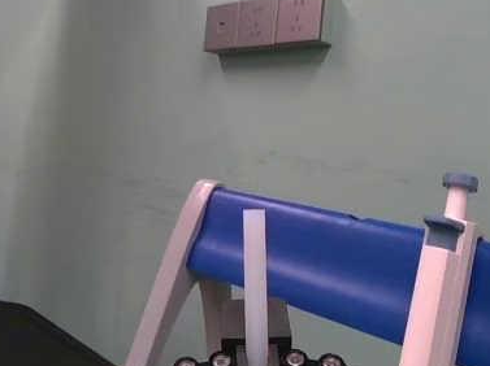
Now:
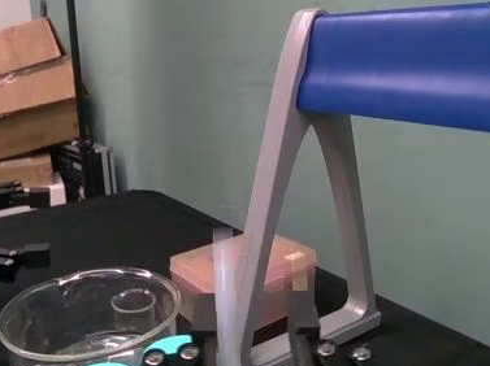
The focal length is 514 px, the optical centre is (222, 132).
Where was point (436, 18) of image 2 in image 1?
[310, 218]
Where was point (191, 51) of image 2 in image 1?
[87, 161]
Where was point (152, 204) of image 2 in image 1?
[20, 322]
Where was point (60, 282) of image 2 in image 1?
out of view
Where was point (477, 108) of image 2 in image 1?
[333, 301]
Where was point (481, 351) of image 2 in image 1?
out of view
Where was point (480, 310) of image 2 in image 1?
out of view
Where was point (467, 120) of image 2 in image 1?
[325, 309]
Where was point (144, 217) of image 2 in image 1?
[10, 336]
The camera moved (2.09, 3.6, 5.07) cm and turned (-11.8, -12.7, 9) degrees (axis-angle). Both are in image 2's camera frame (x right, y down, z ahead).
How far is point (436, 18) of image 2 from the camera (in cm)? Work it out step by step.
In image 1: (310, 218)
Lens distortion: small
Without the rotation = (310, 218) rotated by (11.8, 12.7, -9) degrees = (437, 89)
Parallax in y = 89 - 18 = 71 px
Pixels from centre = 89 - 132 = -43 px
Depth = (focal length * move down - pixels from centre * move ahead) / parallax = (514 * 3.6 - (-43) * 5.07) / 71 = (1850.4 - (-218.01)) / 71 = 2068.41 / 71 = 29.1 cm
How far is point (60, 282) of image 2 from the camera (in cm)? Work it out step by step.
In image 1: out of view, so can't triangulate
Depth by eye ~ 30.7 cm
